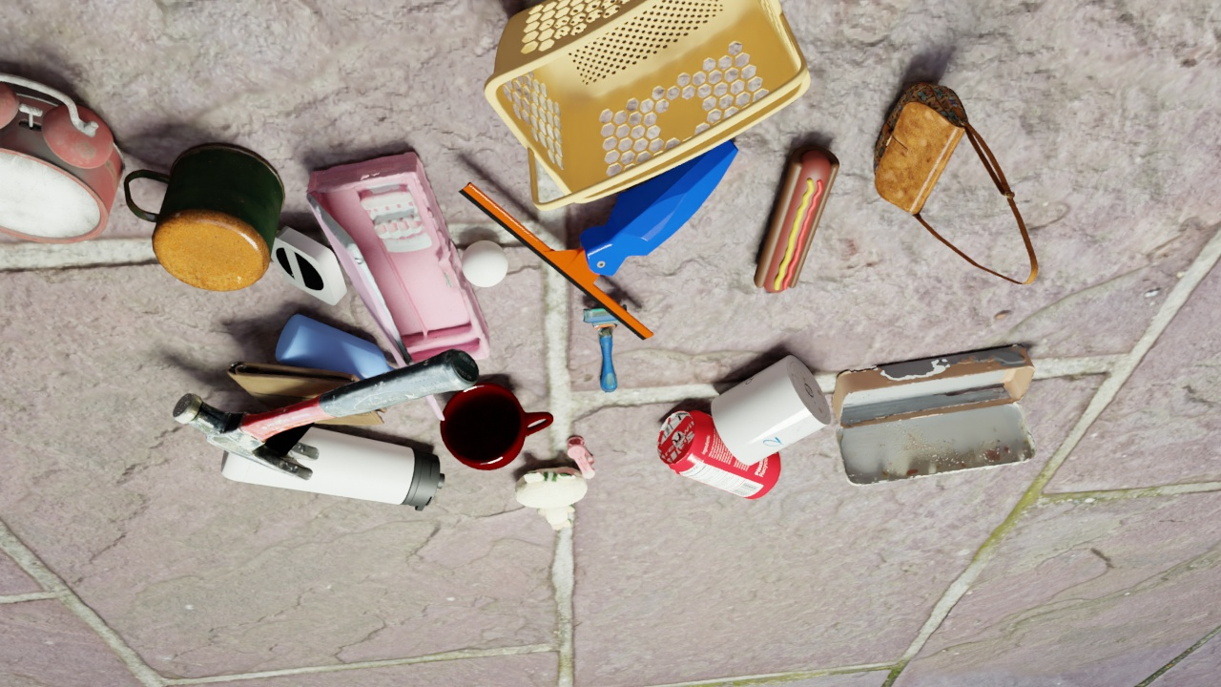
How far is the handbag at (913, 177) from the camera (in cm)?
65.2
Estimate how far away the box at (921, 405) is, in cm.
97.7
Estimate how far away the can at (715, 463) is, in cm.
100.3
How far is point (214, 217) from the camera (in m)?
0.622
